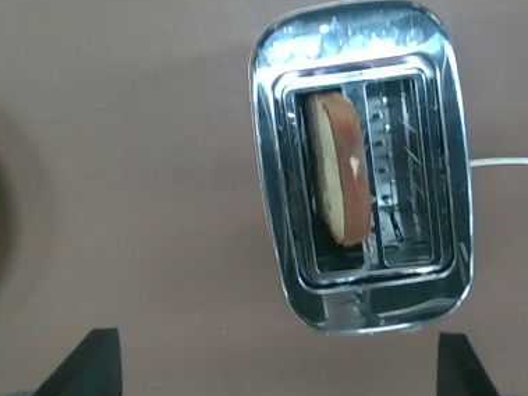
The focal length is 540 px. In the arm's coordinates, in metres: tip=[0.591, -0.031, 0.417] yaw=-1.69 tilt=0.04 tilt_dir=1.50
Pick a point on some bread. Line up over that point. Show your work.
Bread: pixel (337, 138)
Where the gripper would land: (317, 187)
Error right in the picture ≈ 0.016 m
Error up in the picture ≈ 0.043 m
Picture right, in the arm's axes = (cos(yaw), sin(yaw)) = (cos(-1.69), sin(-1.69)) = (-0.119, -0.993)
Picture up, in the arm's axes = (-sin(yaw), cos(yaw)) = (0.993, -0.119)
Move = error right * picture right + error up * picture up = 0.016 * (-0.119, -0.993) + 0.043 * (0.993, -0.119) = (0.041, -0.021) m
Goal = tip + move = (0.591, -0.031) + (0.041, -0.021) = (0.632, -0.052) m
Distance to move = sqrt(0.041^2 + (-0.021)^2) = 0.046 m
Lined up to begin with (within 0.02 m)? 0.046 >= 0.02, so no
